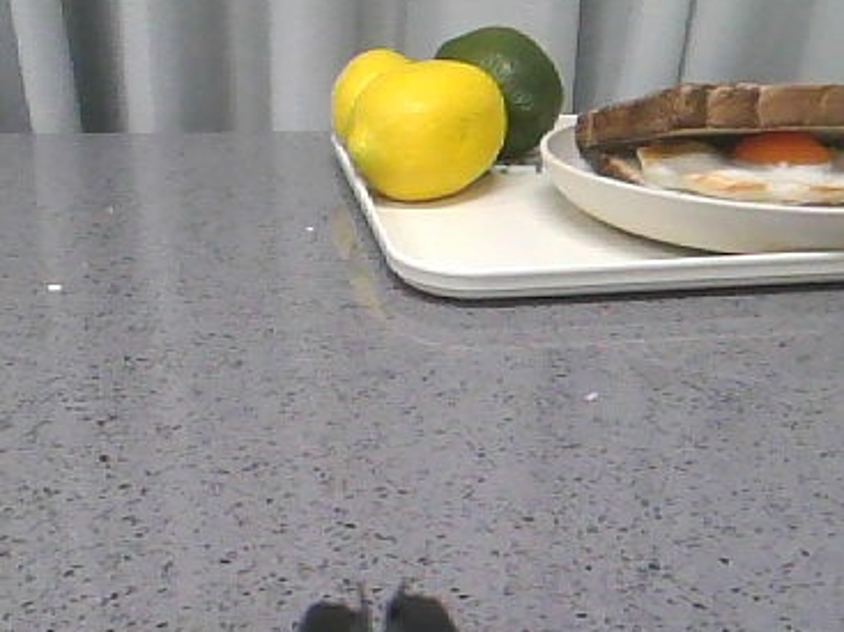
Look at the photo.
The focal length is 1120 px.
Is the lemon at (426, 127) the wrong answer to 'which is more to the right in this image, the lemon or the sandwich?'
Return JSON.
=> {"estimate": "yes"}
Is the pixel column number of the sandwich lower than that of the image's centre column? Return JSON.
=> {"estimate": "no"}
